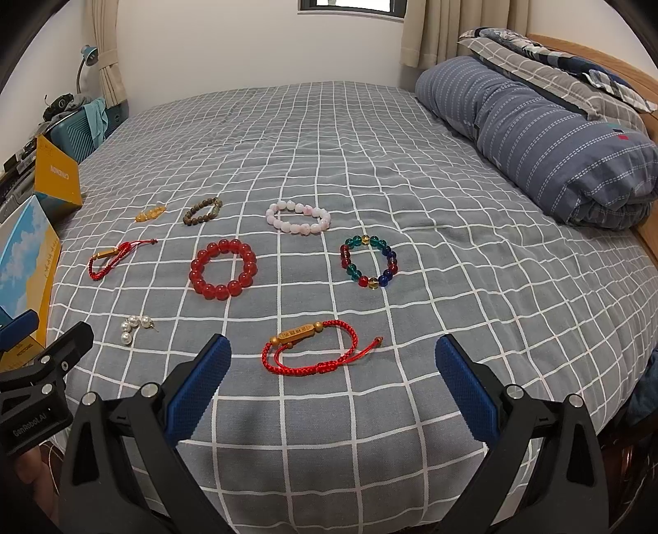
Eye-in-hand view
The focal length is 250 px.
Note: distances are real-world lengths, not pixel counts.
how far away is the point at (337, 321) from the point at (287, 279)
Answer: I'd say 67 millimetres.
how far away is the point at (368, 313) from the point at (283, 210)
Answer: I'd say 177 millimetres.
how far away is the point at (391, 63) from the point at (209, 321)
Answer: I'd say 1263 millimetres.
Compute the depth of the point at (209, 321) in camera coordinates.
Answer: The depth is 201 millimetres.
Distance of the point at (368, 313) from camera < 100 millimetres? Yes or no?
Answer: No
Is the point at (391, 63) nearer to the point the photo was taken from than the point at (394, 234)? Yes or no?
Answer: No
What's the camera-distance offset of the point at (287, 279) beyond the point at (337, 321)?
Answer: About 36 millimetres further away.
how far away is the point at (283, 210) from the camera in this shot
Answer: The camera is 317 millimetres from the point at (283, 210).
